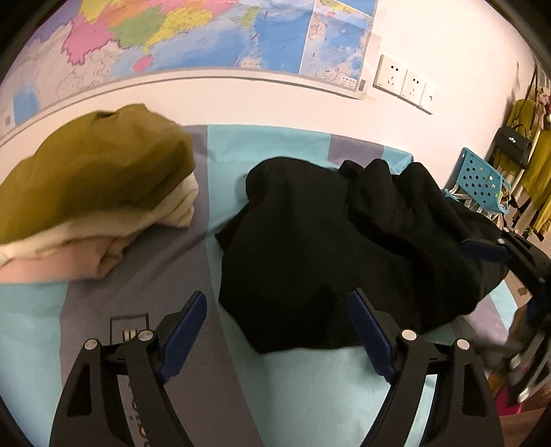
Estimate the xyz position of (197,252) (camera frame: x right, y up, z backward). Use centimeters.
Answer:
(-7.3, -1.6, -18.9)

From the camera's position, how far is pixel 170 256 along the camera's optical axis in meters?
0.18

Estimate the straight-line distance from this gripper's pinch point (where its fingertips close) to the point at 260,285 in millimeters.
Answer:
21

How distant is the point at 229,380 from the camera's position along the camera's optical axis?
0.392 ft

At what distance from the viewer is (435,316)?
152 mm

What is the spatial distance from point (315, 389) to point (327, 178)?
212 mm

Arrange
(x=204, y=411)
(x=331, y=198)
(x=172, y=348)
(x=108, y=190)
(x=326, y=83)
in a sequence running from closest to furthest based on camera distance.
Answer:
1. (x=172, y=348)
2. (x=204, y=411)
3. (x=108, y=190)
4. (x=331, y=198)
5. (x=326, y=83)

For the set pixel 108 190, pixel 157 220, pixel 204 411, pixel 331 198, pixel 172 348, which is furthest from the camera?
pixel 331 198

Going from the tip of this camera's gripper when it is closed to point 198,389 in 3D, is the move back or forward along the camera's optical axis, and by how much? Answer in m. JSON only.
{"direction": "back", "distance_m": 0.021}

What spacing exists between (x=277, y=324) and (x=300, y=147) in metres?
0.34

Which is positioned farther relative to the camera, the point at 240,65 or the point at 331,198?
the point at 240,65

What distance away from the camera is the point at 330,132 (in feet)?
1.30

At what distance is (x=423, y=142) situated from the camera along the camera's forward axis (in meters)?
0.47

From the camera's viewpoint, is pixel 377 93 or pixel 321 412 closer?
pixel 321 412

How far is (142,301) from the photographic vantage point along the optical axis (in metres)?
0.14

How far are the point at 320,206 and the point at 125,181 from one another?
0.17m

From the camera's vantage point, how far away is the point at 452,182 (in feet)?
2.07

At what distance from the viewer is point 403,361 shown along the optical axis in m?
0.05

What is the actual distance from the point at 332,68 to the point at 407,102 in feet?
0.76

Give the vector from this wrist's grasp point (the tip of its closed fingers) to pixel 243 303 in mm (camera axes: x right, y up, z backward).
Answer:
(-23, -15, -19)

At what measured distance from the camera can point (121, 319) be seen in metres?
0.13

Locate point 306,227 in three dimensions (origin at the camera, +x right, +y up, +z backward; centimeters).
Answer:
(2.6, 0.7, -17.5)

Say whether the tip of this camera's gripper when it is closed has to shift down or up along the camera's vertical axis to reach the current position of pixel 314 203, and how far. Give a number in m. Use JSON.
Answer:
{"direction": "up", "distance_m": 0.066}

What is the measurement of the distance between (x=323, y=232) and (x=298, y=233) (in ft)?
0.08

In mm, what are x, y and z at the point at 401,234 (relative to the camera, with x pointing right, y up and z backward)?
(140, 2, -205)

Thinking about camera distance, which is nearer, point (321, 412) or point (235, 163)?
point (321, 412)

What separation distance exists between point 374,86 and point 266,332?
0.48 m
